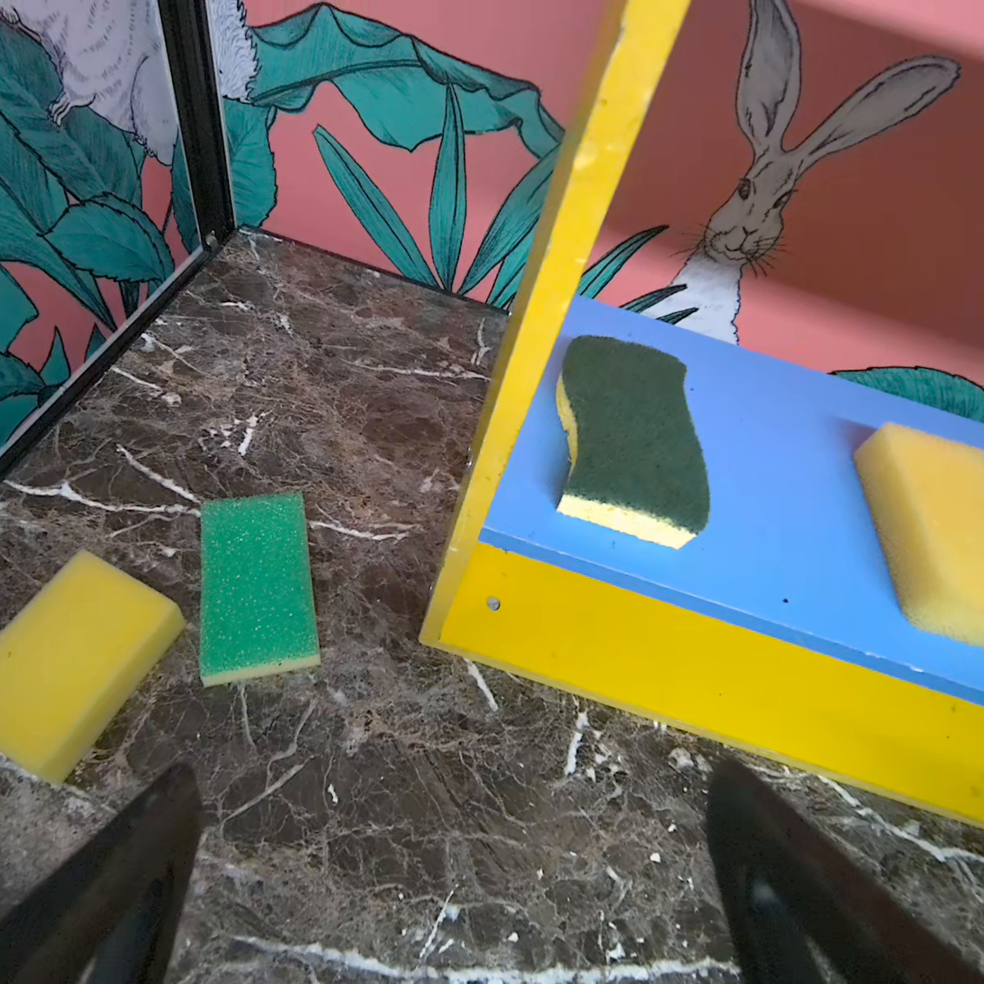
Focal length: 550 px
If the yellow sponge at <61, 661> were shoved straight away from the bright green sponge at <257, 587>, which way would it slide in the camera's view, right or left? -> left
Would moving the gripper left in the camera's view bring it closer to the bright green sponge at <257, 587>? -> yes
